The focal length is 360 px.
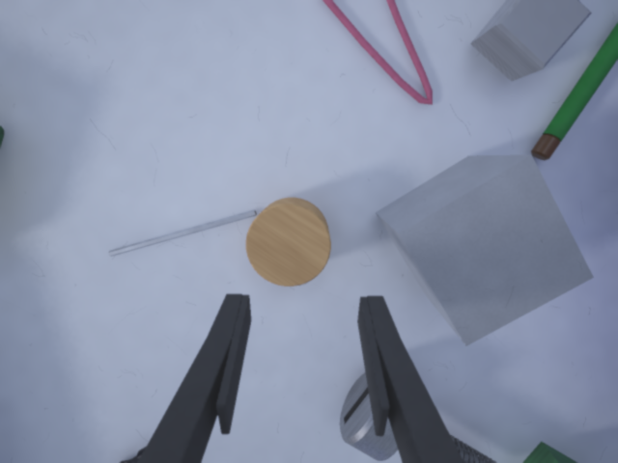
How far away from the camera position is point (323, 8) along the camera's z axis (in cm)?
16.5

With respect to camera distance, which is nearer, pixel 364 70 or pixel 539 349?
pixel 364 70

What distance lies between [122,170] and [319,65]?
0.109 metres

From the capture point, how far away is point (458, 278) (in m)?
0.135

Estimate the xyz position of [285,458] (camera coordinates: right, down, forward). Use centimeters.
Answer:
(-1.4, 13.3, 21.3)

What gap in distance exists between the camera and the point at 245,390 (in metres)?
0.205

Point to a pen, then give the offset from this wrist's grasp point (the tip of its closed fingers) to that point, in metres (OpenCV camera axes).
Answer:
(578, 97), offset (0.123, -0.088, 0.031)

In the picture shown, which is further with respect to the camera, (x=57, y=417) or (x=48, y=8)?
(x=57, y=417)

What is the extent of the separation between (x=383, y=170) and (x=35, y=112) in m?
0.172

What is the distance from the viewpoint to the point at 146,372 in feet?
0.668

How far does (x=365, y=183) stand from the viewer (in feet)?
0.593

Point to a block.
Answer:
(486,242)

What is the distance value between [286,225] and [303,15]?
9.6 centimetres

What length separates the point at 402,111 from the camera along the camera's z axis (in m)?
0.174

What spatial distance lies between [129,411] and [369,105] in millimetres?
213

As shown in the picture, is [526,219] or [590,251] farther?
[590,251]

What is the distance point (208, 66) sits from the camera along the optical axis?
0.171 metres

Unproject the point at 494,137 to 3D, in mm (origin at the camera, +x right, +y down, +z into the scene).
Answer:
(90, -45, 175)

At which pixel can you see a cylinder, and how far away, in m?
(289, 242), 0.160 m

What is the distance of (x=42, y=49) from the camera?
0.171 meters
